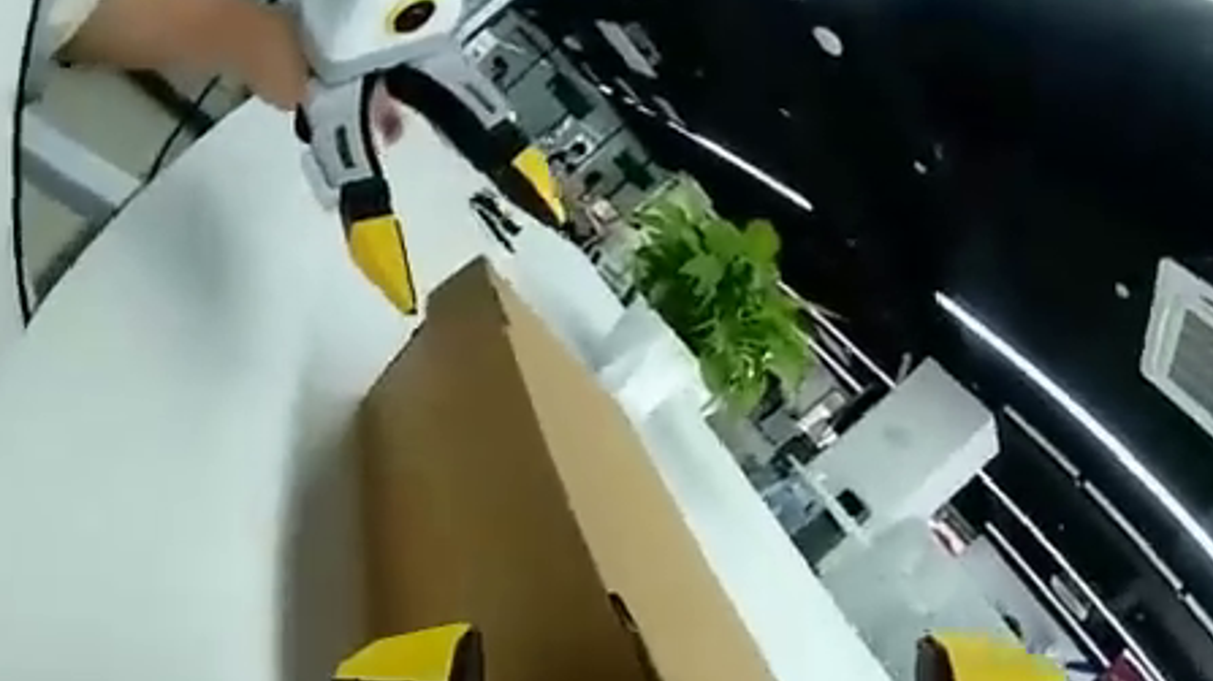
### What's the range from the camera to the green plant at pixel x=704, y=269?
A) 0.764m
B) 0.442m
A)

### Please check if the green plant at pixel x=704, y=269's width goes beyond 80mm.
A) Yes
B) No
A)

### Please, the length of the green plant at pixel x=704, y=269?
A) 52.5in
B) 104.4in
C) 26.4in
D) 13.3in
D)

